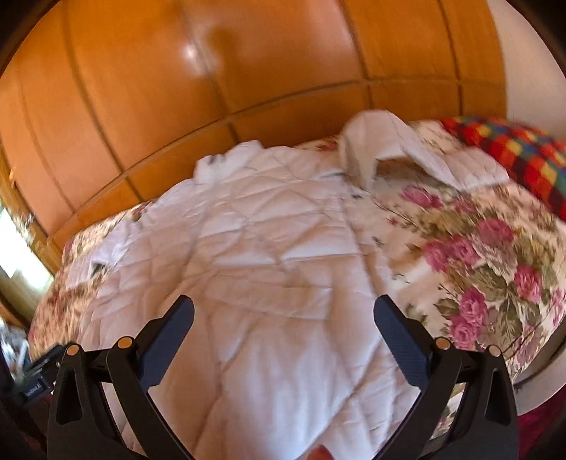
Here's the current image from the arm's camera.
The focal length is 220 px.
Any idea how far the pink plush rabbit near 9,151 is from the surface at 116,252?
I can't see the pink plush rabbit here.

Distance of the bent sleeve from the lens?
~25.5 cm

